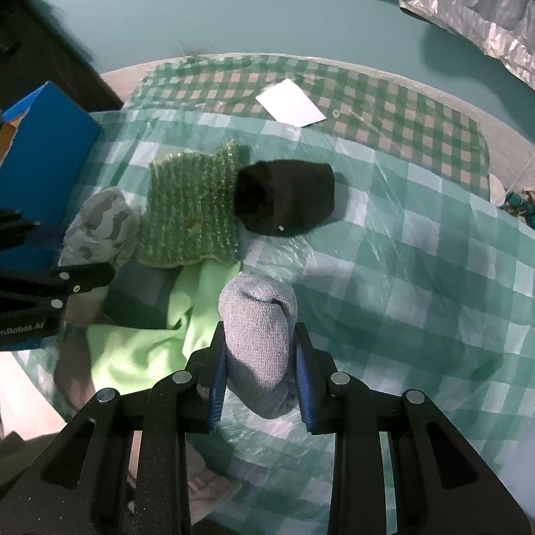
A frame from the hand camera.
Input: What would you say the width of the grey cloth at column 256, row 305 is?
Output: Approx. 2.6 centimetres
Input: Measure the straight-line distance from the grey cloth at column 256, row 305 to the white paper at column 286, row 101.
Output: Approx. 66.1 centimetres
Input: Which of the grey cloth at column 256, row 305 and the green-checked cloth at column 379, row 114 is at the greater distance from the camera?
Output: The green-checked cloth
